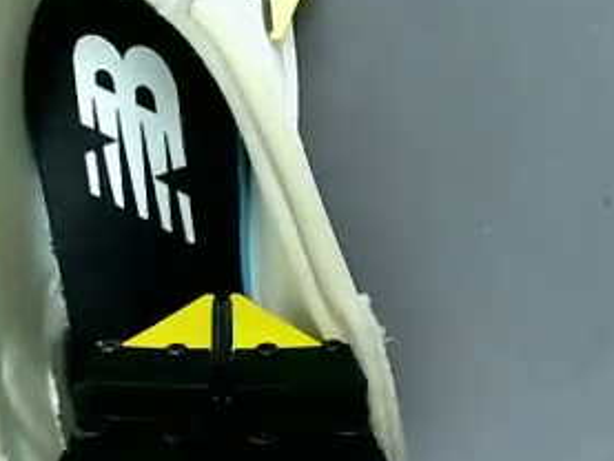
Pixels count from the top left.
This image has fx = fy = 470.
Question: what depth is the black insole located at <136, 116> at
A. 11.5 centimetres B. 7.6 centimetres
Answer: A.

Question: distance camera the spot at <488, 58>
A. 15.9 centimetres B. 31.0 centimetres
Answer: A.

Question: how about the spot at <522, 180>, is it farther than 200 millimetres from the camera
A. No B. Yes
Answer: A.

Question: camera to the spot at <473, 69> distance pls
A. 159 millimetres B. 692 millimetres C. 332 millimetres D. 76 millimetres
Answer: A.

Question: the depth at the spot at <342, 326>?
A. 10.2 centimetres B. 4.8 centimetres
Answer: A.

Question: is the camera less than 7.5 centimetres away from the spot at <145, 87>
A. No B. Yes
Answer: A.

